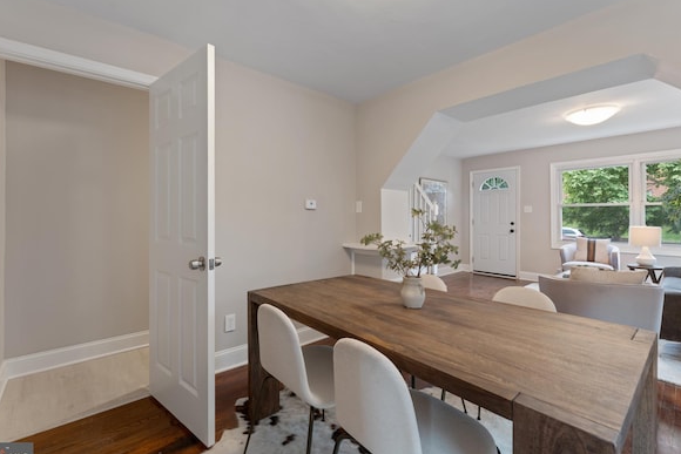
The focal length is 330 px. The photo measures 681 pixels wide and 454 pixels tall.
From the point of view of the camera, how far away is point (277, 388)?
1943 mm

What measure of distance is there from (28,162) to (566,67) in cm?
374

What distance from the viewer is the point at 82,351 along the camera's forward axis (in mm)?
2562

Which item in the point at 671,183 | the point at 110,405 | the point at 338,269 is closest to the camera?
the point at 110,405

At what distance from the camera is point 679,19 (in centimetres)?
172

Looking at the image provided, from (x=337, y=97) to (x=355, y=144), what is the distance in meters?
0.51

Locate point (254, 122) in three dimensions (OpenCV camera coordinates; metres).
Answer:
(-0.71, -0.86, 2.67)

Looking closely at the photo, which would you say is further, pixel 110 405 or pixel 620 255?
pixel 620 255

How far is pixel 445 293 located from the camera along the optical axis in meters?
1.82

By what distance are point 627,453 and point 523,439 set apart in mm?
1466

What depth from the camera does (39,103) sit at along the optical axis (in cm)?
236

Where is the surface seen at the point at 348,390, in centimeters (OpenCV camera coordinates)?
(2, 48, 99)

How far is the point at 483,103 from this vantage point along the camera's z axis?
2.57 metres

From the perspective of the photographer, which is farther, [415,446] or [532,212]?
[532,212]

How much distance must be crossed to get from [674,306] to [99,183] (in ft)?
15.3

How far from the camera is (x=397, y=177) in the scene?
10.7 ft

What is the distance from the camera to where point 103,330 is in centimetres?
268

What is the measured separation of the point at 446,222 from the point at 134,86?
18.8 feet

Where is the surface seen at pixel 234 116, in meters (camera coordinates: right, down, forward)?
(-0.84, -0.87, 2.54)

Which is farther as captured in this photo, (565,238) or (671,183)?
(565,238)

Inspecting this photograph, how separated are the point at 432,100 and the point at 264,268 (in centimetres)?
199

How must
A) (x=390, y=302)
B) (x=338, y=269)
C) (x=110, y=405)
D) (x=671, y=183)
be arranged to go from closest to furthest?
(x=390, y=302) → (x=110, y=405) → (x=338, y=269) → (x=671, y=183)

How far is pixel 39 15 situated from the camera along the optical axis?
5.60 feet
